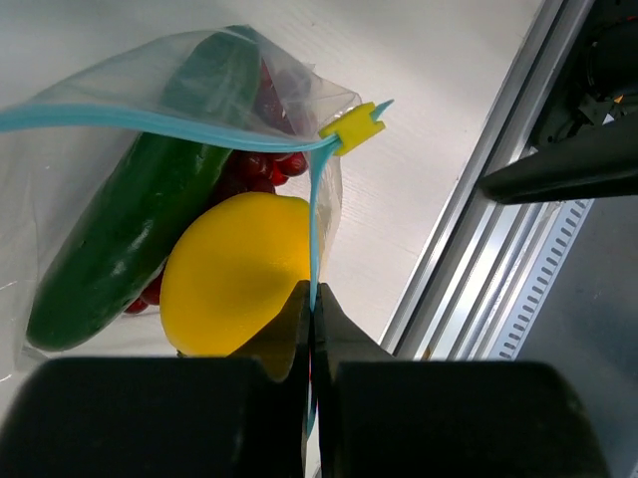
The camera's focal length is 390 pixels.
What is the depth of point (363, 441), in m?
0.031
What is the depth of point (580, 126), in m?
0.369
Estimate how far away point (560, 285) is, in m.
0.418
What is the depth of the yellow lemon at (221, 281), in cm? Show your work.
Real size ≈ 7.9 cm
Endpoints: (168, 335), (303, 200)
Size in pixels = √((303 - 168)² + (335 - 200)²) = 191 px
Depth = focal length · real size / size in pixels = 390 · 7.9 / 191 = 16.1 cm
